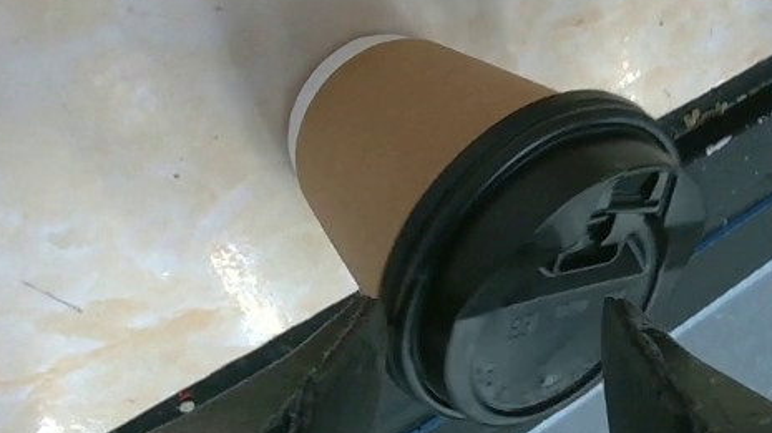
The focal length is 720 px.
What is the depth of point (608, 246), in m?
0.167
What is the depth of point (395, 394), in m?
0.307
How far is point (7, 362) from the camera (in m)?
0.208
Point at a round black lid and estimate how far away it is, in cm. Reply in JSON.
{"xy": [555, 223], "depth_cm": 14.8}
